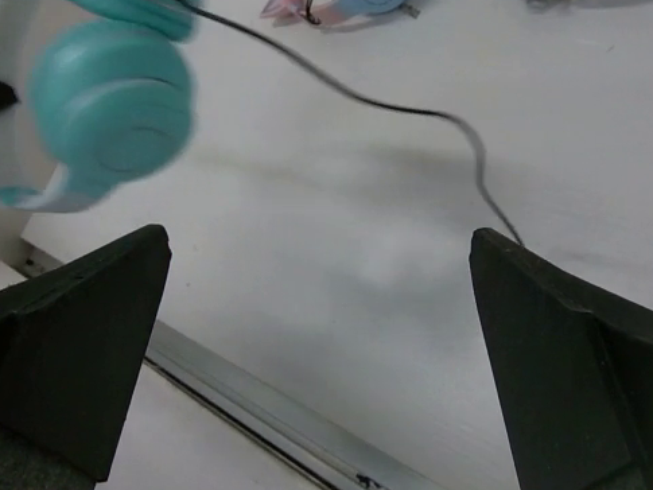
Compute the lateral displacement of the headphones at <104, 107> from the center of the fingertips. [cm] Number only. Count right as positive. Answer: -10.3
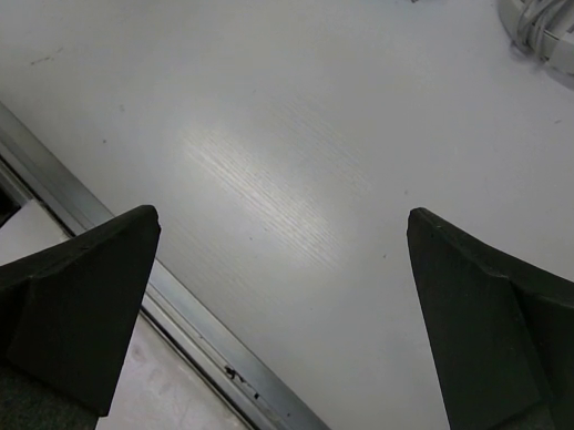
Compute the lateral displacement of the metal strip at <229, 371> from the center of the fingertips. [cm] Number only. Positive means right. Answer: -5.2
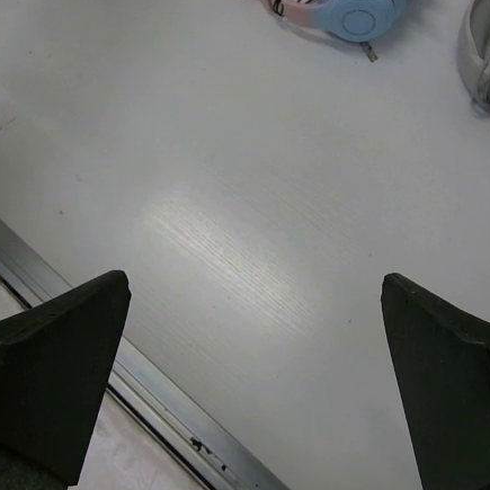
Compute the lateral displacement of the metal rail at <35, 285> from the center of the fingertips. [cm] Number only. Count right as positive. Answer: -22.2
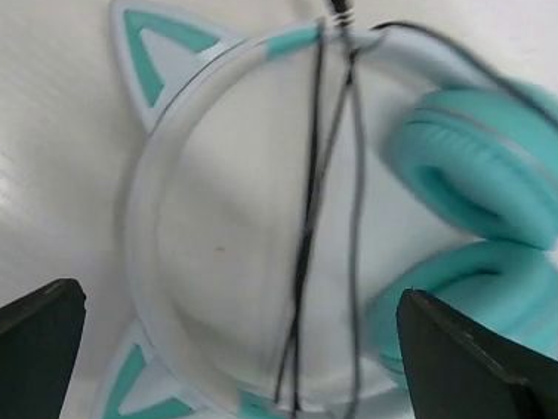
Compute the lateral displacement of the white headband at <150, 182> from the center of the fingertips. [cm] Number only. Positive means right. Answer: -4.3
